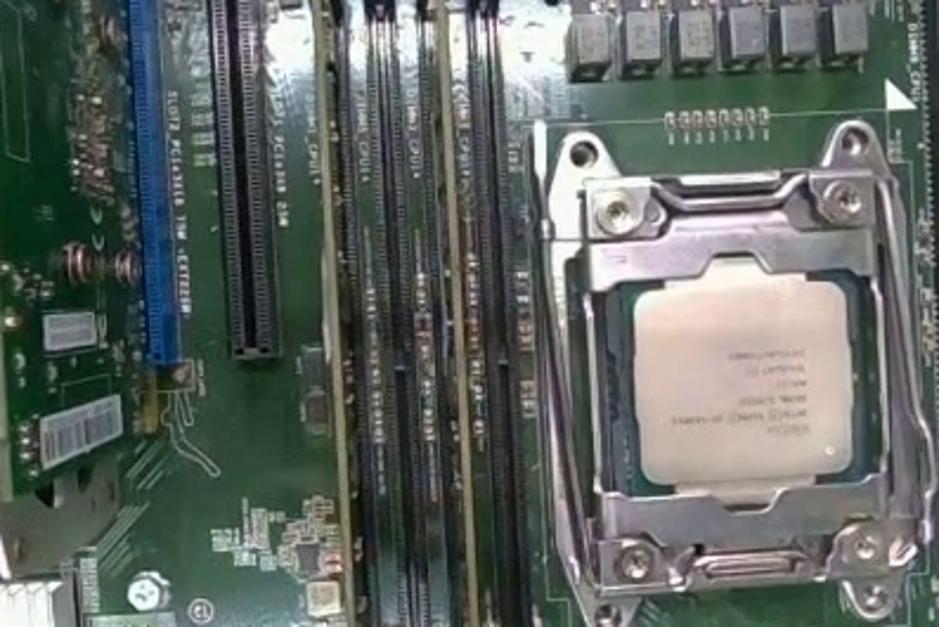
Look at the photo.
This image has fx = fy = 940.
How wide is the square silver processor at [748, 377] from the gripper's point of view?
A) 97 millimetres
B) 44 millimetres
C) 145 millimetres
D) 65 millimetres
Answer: B
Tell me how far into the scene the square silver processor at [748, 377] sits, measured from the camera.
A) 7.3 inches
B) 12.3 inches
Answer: A
